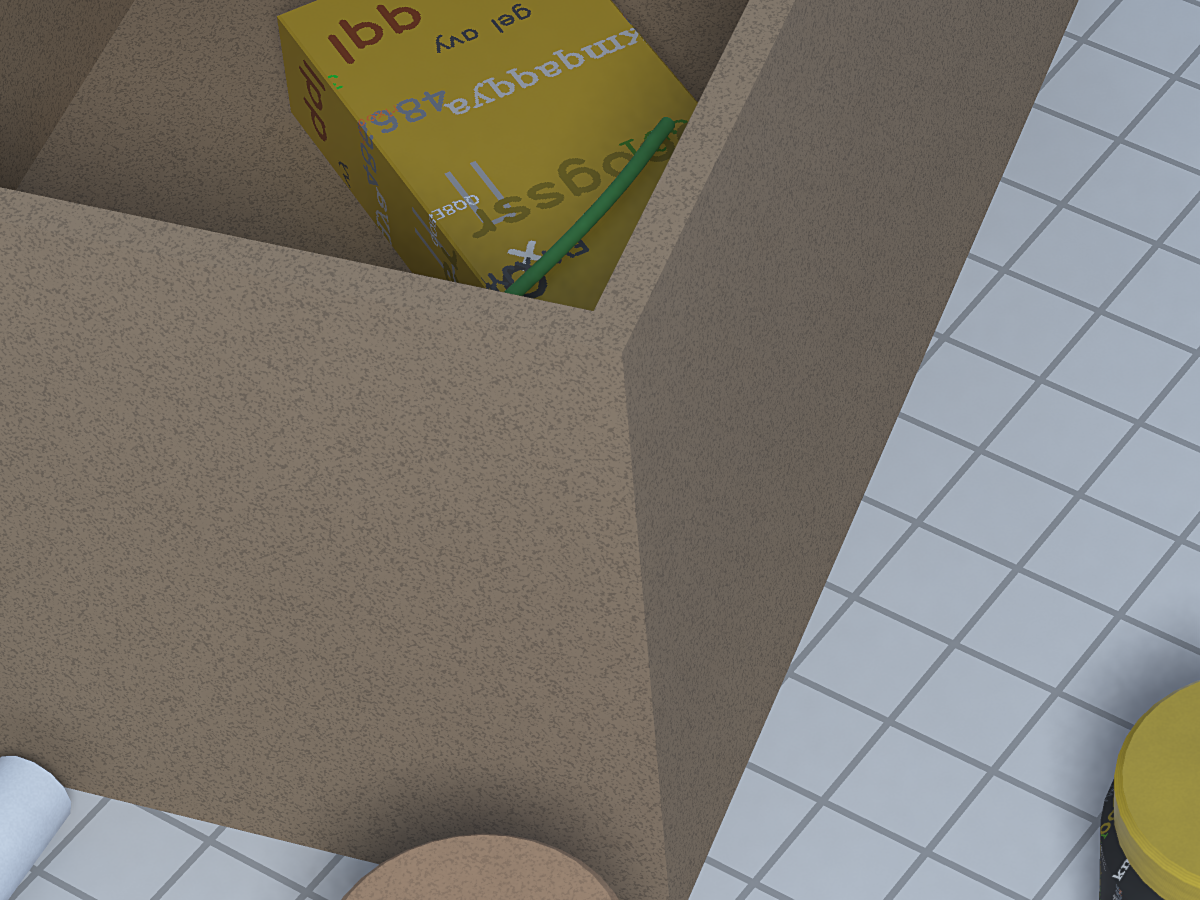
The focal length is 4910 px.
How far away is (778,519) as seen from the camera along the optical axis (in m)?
1.318

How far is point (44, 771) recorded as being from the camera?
1.324 meters

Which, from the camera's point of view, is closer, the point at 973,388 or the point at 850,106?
the point at 850,106

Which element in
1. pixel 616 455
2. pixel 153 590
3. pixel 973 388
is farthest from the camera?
pixel 973 388

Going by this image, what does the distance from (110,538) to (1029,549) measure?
27.8 centimetres

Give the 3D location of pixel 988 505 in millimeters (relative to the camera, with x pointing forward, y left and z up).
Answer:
(1401, -111, -16)

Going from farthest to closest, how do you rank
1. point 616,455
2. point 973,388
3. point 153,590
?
point 973,388 > point 153,590 > point 616,455

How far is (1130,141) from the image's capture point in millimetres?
1502

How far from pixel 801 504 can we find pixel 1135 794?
0.183 meters

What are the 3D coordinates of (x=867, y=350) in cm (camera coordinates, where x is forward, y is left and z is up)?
(137.5, -7.5, 2.8)

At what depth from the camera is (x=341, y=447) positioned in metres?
1.203

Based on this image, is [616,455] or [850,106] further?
[850,106]

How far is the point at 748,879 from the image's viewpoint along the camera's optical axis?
4.308 feet

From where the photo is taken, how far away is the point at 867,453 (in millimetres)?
1401

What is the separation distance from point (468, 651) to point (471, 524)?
49 millimetres

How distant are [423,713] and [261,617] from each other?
0.160 feet

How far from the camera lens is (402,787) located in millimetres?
1296

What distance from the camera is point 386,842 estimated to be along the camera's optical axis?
4.319ft

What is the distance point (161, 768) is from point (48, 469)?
11.4cm

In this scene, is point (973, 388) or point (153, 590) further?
point (973, 388)

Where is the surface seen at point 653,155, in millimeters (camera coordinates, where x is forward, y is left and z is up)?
(1447, -16, 87)

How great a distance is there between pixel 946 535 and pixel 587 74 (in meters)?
0.188

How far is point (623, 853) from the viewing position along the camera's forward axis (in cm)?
128.3
